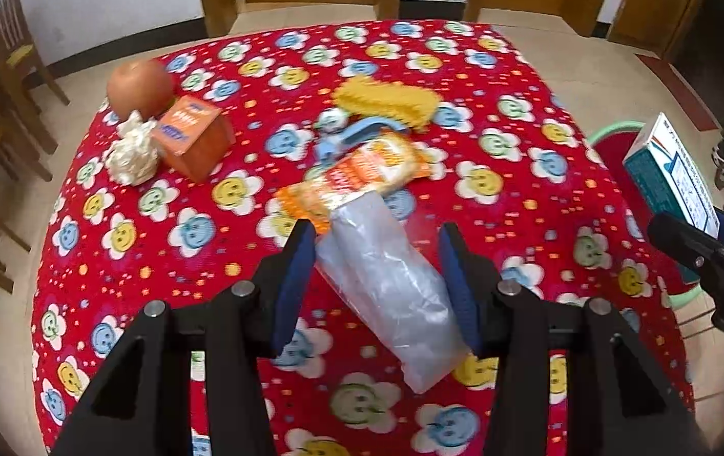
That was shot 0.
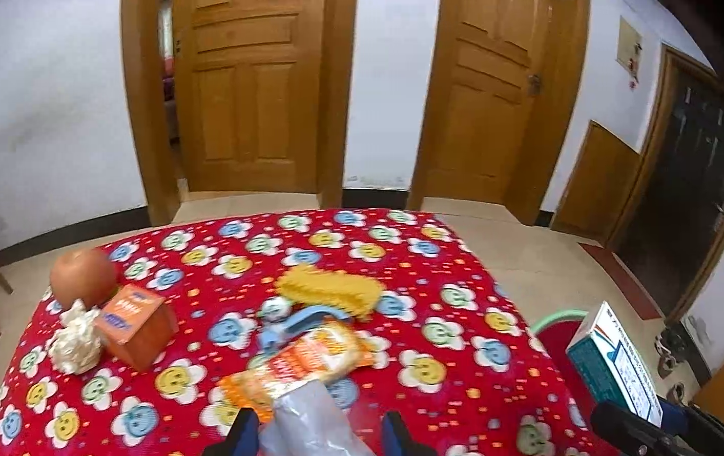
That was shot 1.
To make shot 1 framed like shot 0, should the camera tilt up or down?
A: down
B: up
A: down
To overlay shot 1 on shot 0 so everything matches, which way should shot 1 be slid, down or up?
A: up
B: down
A: up
